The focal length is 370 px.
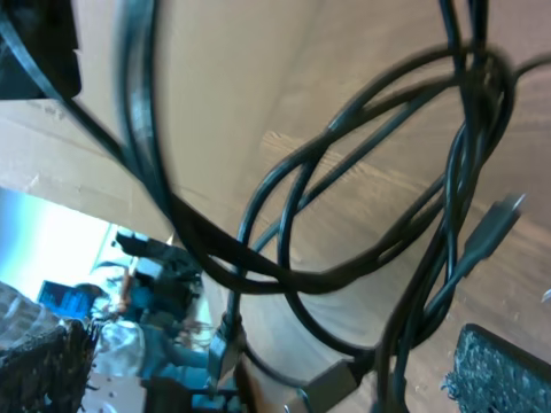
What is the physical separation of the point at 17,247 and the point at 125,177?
8.858 ft

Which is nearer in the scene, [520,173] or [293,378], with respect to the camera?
[520,173]

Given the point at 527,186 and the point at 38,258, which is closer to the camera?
the point at 527,186

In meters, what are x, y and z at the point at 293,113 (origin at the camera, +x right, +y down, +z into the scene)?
(0.040, -0.206, 0.820)

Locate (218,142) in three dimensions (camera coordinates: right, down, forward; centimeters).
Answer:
(-14.2, -16.0, 93.6)

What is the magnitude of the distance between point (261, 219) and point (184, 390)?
0.368m

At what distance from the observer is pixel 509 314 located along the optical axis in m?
0.259

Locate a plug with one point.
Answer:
(499,216)

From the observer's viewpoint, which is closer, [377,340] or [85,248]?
[377,340]

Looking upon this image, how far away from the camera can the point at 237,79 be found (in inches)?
35.67

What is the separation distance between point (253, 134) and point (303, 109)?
0.223m

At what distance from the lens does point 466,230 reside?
1.030ft

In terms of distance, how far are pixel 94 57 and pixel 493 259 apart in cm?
82.5

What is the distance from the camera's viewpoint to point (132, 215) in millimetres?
919

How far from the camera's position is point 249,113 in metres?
0.940

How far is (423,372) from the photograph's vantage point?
11.97 inches

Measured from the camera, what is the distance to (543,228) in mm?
258

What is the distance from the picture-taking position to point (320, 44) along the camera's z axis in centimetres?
81.9
